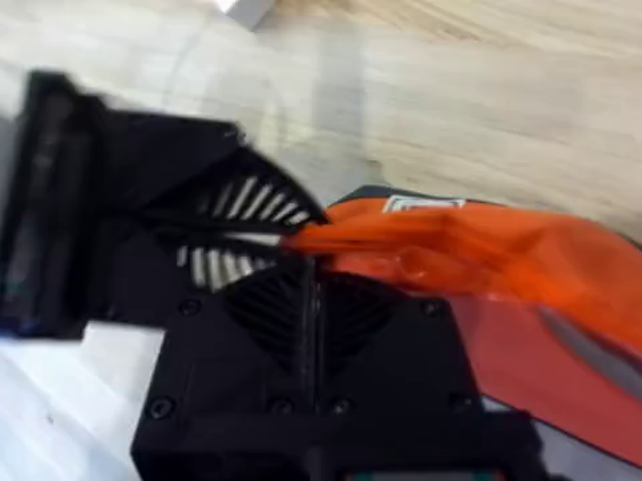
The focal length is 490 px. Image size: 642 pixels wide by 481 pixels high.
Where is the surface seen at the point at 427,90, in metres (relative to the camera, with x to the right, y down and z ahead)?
(0.062, -0.089, 0.288)

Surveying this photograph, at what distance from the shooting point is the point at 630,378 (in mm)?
194

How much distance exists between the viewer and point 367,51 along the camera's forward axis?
310 millimetres

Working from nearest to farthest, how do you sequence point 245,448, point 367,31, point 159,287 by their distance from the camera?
1. point 245,448
2. point 159,287
3. point 367,31

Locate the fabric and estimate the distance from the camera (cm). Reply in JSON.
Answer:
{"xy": [474, 247], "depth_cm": 19.3}

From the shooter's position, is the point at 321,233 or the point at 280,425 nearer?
the point at 280,425

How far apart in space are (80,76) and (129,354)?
27.2 cm

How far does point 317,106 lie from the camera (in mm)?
326

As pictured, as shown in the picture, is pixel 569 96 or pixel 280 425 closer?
pixel 280 425

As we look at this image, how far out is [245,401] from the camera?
12.7 cm

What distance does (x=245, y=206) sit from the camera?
0.590ft

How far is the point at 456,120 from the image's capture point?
0.28 metres

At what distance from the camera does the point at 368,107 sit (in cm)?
30.7

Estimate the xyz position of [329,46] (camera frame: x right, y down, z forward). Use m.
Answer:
(0.006, -0.130, 0.325)

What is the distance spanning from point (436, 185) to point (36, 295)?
20.9cm

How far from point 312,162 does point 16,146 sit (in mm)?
198

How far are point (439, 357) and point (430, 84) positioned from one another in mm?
195

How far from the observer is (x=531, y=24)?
0.26 metres
